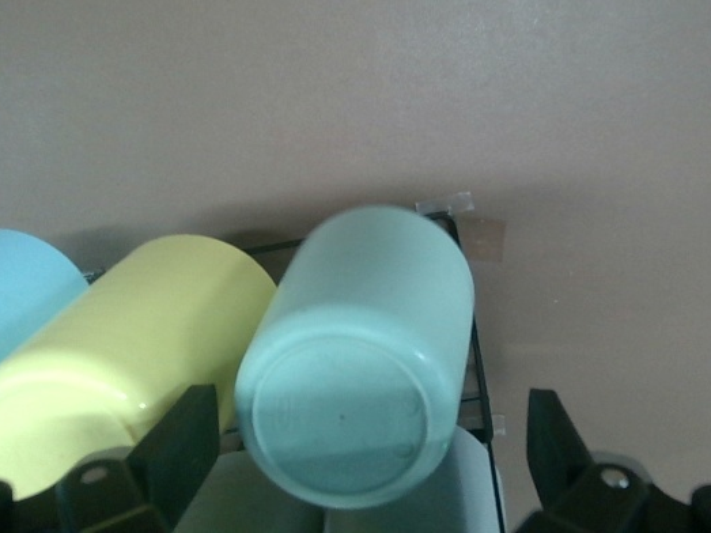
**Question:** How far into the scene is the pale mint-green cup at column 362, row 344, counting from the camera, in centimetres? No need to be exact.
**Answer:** 14 cm

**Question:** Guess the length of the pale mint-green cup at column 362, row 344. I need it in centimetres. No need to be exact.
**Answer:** 10 cm

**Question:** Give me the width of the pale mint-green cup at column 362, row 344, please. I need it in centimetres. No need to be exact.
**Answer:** 6 cm

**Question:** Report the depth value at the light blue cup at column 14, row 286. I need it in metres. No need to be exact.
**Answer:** 0.19 m

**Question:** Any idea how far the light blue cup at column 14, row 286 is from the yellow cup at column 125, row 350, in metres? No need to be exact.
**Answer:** 0.07 m

